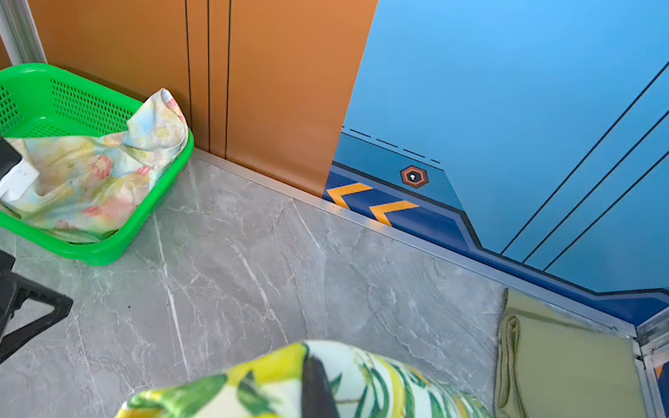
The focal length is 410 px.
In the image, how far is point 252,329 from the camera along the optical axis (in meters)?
0.598

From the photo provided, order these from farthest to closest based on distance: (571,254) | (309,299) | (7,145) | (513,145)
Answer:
(571,254), (309,299), (513,145), (7,145)

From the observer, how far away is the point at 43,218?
56.0cm

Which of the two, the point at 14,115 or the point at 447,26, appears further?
the point at 14,115

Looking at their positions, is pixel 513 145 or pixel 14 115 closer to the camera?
pixel 513 145

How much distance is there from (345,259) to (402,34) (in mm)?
347

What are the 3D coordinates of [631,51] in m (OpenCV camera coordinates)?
(0.328, -0.166, 0.466)

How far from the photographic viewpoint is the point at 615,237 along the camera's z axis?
663mm

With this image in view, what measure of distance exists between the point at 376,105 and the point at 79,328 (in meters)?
0.503

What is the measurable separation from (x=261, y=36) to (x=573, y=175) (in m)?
0.480

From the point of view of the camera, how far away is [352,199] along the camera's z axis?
76.3 centimetres

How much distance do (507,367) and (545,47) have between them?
1.376 ft

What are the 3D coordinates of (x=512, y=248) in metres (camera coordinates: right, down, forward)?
(0.298, 0.056, 0.740)

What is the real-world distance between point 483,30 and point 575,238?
1.197ft

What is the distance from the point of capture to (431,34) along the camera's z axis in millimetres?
506

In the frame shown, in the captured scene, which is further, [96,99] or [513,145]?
[96,99]

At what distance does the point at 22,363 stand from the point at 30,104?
1.406 feet

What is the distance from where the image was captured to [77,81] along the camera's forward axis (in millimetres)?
656

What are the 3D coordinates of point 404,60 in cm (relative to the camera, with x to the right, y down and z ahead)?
(9.2, -18.8, 54.1)

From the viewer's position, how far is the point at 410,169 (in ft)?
2.212

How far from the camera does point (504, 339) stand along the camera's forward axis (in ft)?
2.200

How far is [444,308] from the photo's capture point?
689mm

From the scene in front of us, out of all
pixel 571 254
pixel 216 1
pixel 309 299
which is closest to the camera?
pixel 216 1
